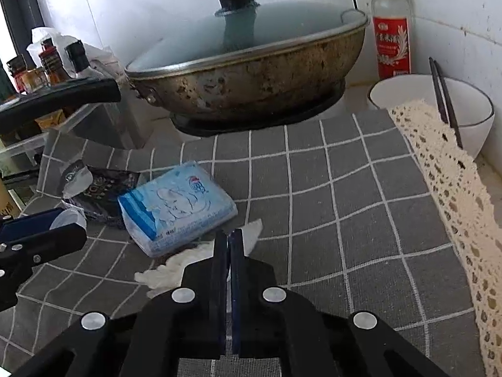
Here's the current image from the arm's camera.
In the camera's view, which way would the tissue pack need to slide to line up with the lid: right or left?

left

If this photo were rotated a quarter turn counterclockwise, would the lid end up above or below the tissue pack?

below

